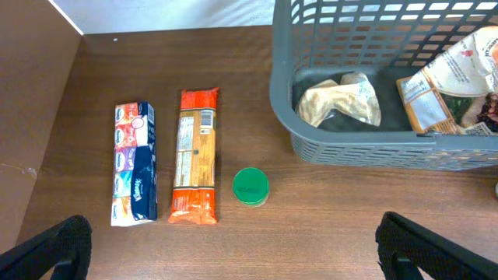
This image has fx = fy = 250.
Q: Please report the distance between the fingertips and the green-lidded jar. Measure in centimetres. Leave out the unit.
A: 36.2
